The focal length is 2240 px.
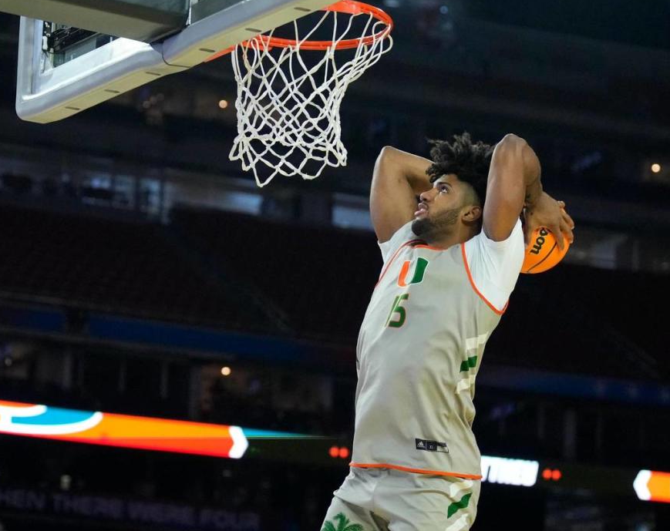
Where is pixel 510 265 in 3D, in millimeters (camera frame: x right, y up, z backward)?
(474, 0, -6054)

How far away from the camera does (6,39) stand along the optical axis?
2701cm

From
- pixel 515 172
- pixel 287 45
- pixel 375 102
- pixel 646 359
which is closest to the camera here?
pixel 515 172

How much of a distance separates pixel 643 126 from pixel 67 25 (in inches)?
946

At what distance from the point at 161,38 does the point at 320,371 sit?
1476 cm

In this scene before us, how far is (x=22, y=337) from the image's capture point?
65.7 ft

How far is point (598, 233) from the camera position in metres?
29.2

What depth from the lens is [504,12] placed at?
1121 inches

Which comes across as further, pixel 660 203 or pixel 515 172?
pixel 660 203

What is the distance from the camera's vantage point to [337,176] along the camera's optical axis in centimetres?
2834

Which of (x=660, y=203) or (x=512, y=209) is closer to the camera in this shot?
(x=512, y=209)

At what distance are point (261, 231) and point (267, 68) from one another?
9.52 metres

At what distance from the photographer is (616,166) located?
2993cm

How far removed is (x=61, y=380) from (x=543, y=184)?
9.77 m

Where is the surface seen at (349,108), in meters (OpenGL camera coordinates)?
(0.18, 1.98, -28.17)

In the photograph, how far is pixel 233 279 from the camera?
23.5 metres

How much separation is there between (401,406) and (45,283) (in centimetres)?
1587

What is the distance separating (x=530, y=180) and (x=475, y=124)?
74.0 feet

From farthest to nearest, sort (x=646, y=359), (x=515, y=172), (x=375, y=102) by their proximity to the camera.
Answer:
(x=375, y=102) → (x=646, y=359) → (x=515, y=172)

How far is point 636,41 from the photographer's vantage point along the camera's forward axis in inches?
1154

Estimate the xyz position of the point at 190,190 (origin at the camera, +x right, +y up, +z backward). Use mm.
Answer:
(-1792, 929, -27796)

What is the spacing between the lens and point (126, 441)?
61.0 ft
